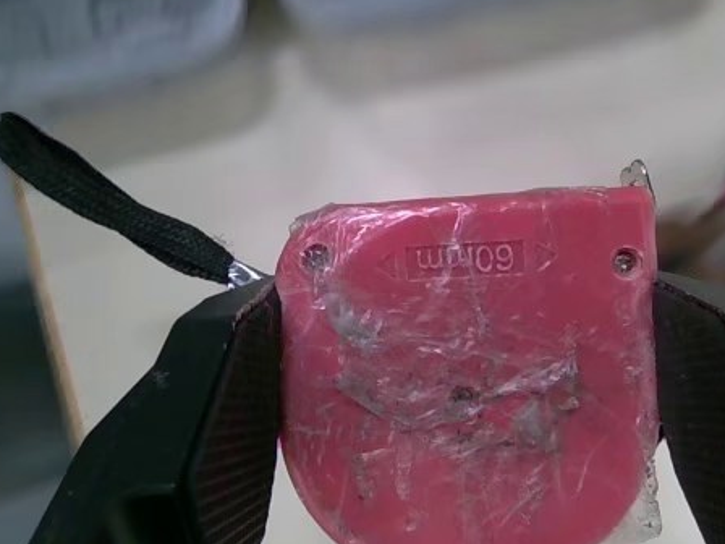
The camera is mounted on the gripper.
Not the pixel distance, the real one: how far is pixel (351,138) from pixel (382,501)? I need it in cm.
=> 10.0 cm
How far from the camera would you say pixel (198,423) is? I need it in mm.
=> 65 mm
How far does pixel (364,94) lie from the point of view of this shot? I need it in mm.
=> 166 mm
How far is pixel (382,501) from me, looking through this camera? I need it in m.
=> 0.093 m
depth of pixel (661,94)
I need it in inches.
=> 6.6 in
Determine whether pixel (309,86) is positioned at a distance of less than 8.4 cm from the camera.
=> no
